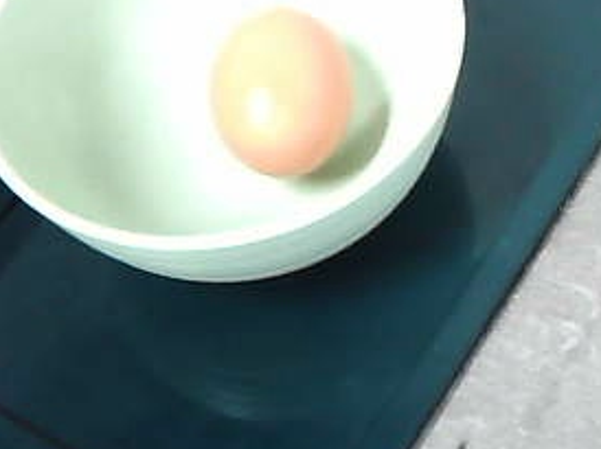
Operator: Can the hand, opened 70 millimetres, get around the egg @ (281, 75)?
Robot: yes
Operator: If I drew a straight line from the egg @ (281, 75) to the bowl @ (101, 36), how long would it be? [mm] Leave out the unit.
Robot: 61
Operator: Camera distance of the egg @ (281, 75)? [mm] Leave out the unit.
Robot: 278
